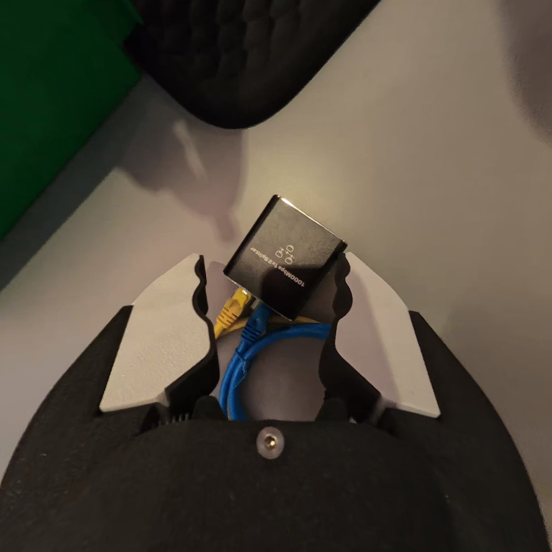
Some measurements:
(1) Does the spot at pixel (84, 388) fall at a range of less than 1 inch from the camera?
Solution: no
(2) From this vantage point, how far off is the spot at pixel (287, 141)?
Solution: 15.7 centimeters
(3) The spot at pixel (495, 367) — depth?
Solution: 16.3 centimeters
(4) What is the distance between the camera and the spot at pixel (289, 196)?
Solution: 16.1 centimeters
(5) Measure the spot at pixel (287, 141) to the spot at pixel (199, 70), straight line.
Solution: 6.3 centimeters
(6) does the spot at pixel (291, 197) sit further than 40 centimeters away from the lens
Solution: no
